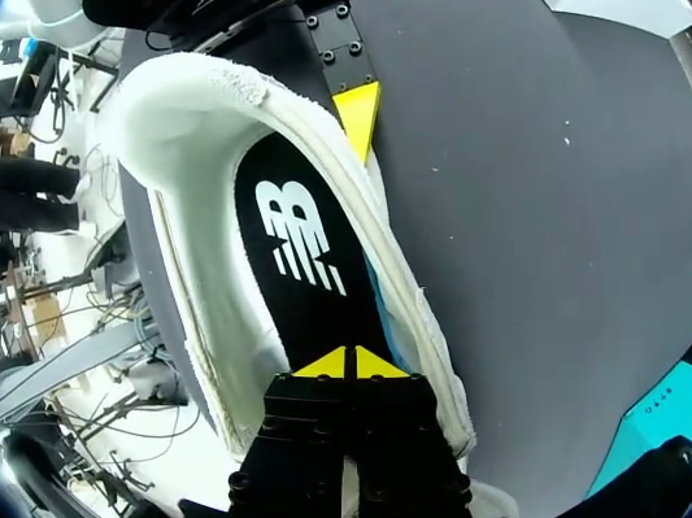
The segment joining the insole @ x=297, y=235 and point x=347, y=35 has a length of 91 millimeters.
The distance between the lens and point x=255, y=247 is 119 millimeters.
The image puts the insole @ x=297, y=235 at a depth of 114 millimeters.
Along the camera's viewing axis, point x=347, y=35 is 89 millimeters out.
